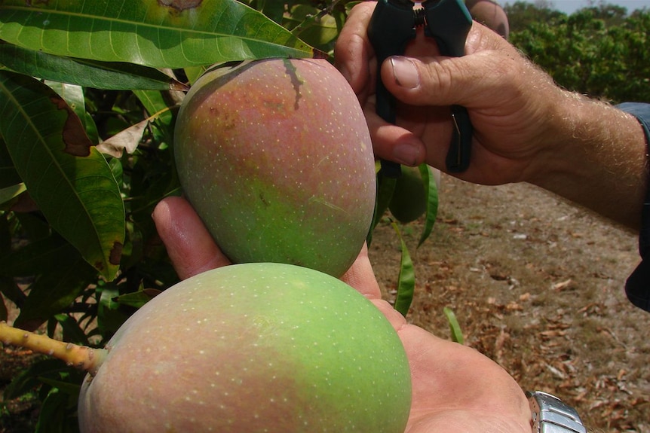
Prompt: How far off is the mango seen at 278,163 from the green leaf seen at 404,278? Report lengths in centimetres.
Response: 19.1 cm

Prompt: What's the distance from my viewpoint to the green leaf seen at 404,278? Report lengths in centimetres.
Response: 51.1 cm

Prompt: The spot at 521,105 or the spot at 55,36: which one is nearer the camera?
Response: the spot at 55,36

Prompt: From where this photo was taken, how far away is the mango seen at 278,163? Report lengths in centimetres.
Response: 34.3 cm

